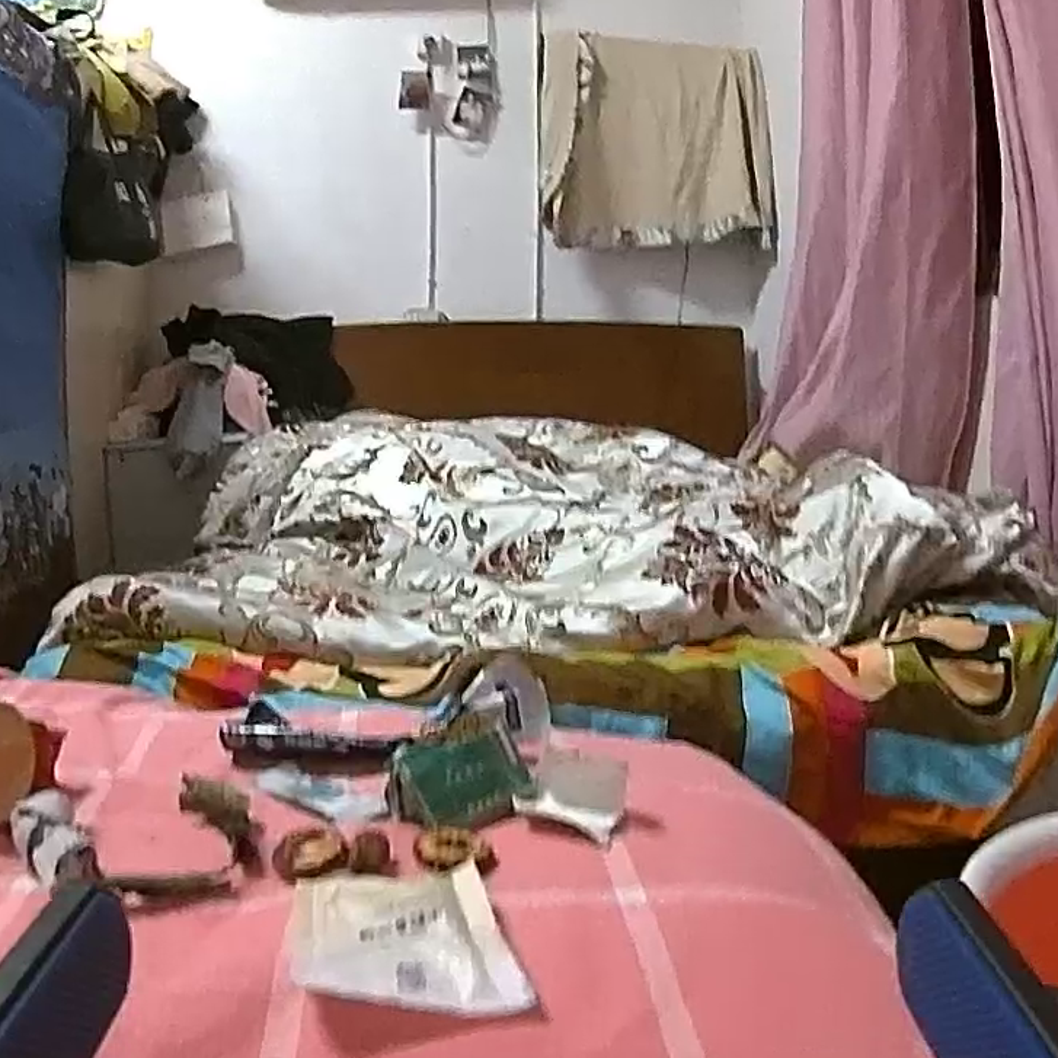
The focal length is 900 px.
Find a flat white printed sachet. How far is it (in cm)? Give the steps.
Pixel: (411, 945)
Edges: (290, 959), (506, 938)
Size in pixels = sqrt((506 - 290)^2 + (959 - 938)^2) = 217 px
Real size: about 6.3 cm
Depth = focal length * real size / size in pixels = 900 * 6.3 / 217 = 26.1 cm
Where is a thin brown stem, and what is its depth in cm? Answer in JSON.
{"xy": [170, 879], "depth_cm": 28.2}
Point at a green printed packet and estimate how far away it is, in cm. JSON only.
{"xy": [462, 782], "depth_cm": 34.6}
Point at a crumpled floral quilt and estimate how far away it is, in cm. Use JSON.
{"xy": [549, 530], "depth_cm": 119.6}
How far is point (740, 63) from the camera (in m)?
2.425
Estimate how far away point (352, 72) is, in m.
2.487
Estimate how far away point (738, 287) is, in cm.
270.2
